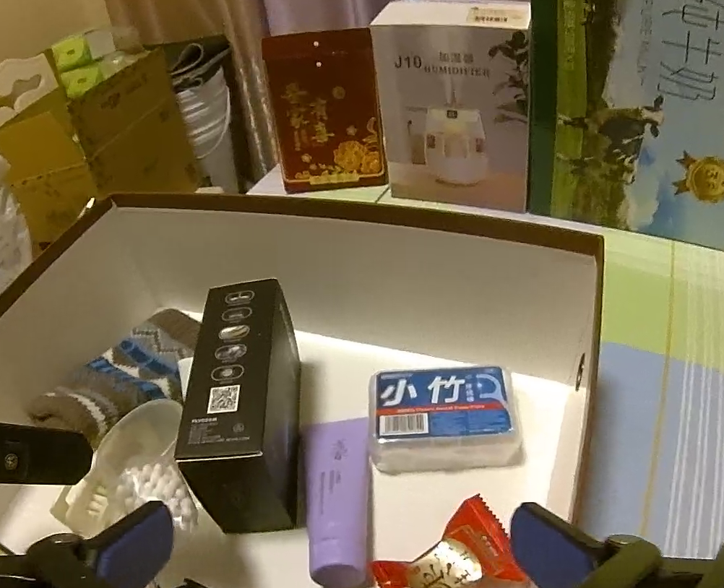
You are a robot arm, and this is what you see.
So how far away from us is the red candy seen at (448, 574) in this picture in mm? No need to be exact. 223 mm
Tell me: the spot at pixel (420, 144) or the spot at pixel (299, 319), which is nearer the camera? the spot at pixel (299, 319)
I want to know how far the spot at pixel (573, 342) is from the red candy seen at (448, 574). Report lengths in mm. No need to be exact. 158 mm
In this picture, how far from the camera is the spot at pixel (238, 561) in mm? No need to be exact. 264 mm
is the spot at pixel (479, 48) closer than 190 mm to the camera no
Compare the spot at pixel (342, 189) with the spot at pixel (573, 342): which one is closer to the camera? the spot at pixel (573, 342)
Measure the spot at pixel (596, 22) to the spot at pixel (238, 561), straight line. Report lengths in mm. No need to be exact. 446 mm
